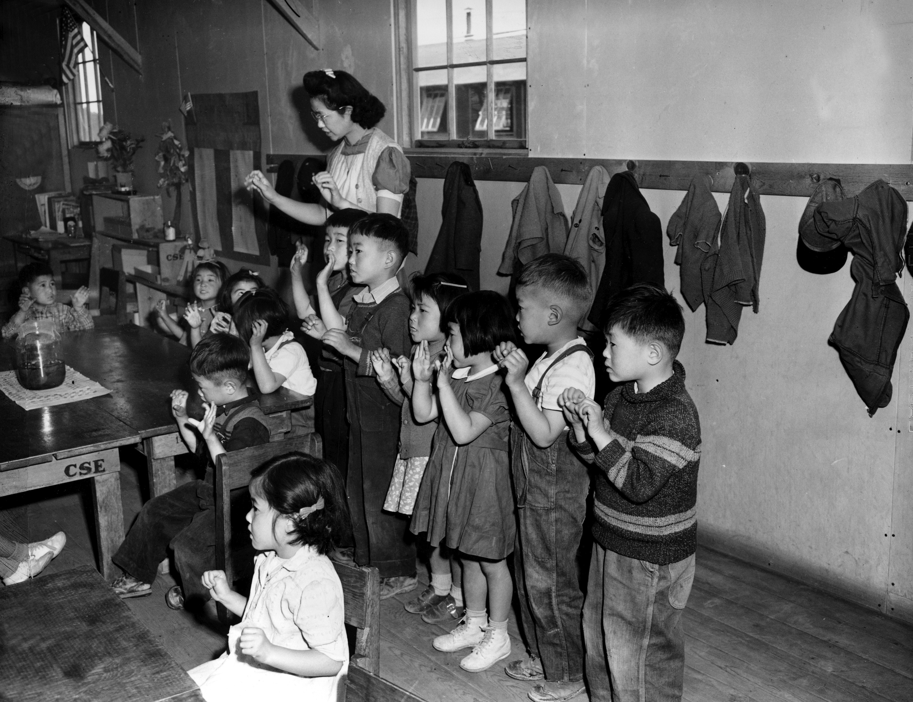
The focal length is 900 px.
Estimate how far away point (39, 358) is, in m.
3.381
